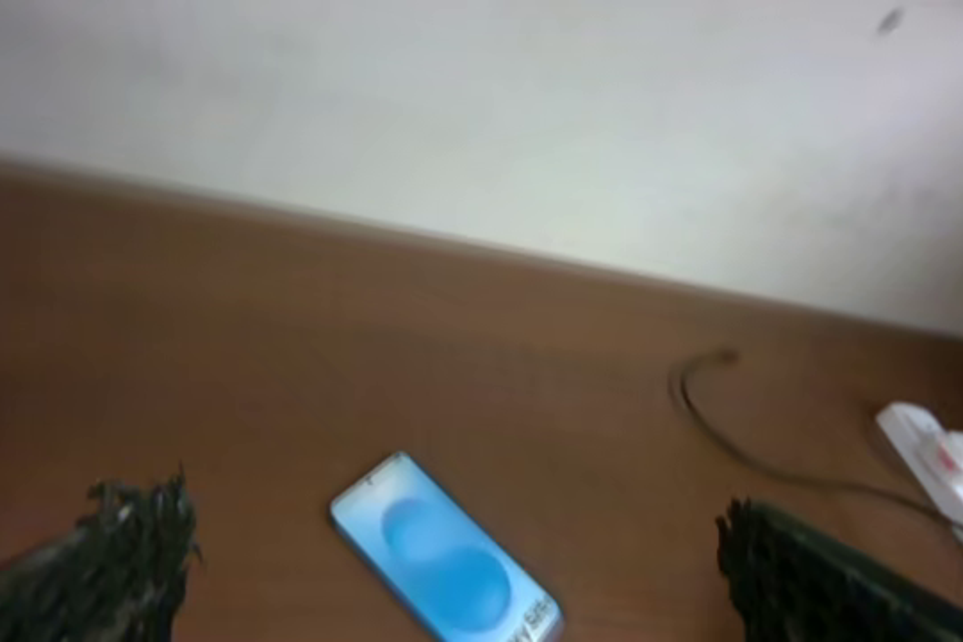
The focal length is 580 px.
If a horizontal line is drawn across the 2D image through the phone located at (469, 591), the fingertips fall above it.
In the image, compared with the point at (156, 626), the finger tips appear higher.
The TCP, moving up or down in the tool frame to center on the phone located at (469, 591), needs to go 10.0 in down.
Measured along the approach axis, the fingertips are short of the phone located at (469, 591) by 7.5 in.
